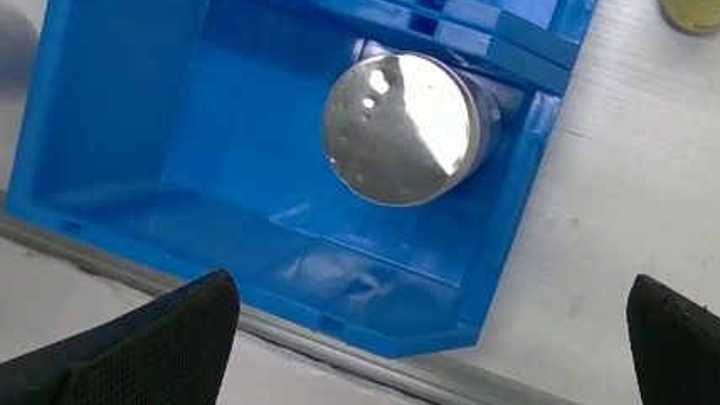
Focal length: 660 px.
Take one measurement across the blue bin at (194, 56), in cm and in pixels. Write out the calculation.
Physical size ≈ 24.3 cm
Edge pixels: (40, 55), (518, 221)
Apparent size = sqrt((518 - 40)^2 + (221 - 55)^2) = 506 px
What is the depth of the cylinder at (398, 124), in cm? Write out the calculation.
Physical size ≈ 5.9 cm
Edge pixels: (338, 79), (466, 175)
Apparent size = sqrt((466 - 338)^2 + (175 - 79)^2) = 160 px
Depth = focal length * physical size / apparent size = 660 * 5.9 / 160 = 24.3 cm
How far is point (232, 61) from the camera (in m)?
0.406
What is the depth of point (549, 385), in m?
0.410
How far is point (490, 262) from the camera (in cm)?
34.9
